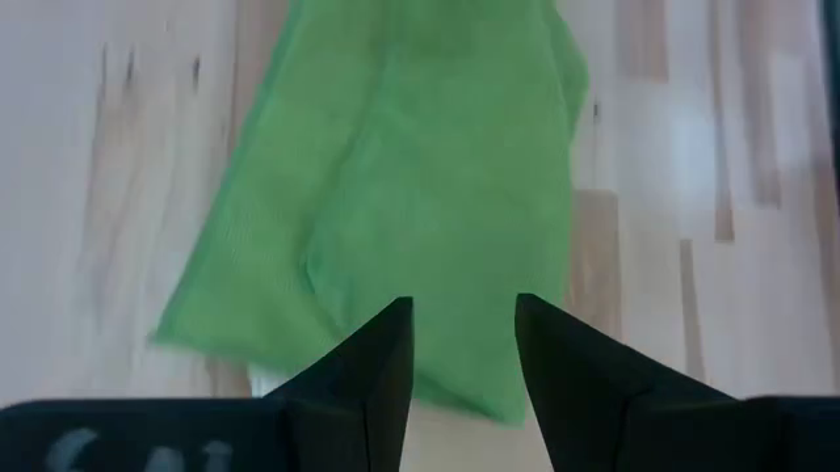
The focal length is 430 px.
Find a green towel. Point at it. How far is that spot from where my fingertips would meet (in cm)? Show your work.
Where the fingertips would meet: at (463, 314), depth ≈ 11.0 cm
Green towel: at (395, 196), depth ≈ 21.3 cm
Ahead = object depth - fingertip depth = 21.3 - 11.0 = 10.3 cm
Right of the fingertips ≈ -2.4 cm
Down from the fingertips ≈ -4.1 cm
Distance = √(ahead² + right² + down²) = √(10.3² + (-2.4)² + (-4.1)²) = 11.3 cm
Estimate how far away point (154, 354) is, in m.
0.179
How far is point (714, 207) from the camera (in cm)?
26.6
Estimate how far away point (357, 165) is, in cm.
21.0
